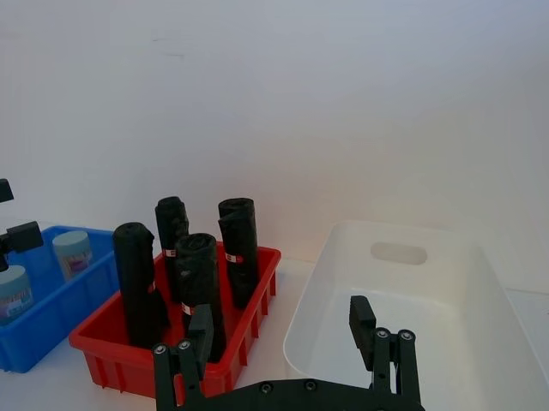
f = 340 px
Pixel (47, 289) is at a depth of 53.6 cm.
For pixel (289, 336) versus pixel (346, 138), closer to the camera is pixel (289, 336).
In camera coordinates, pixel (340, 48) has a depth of 47.0 cm.
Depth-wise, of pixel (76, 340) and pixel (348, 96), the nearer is pixel (76, 340).
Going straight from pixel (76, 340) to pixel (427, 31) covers 55.0 cm.
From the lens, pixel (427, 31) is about 43.4 cm away.
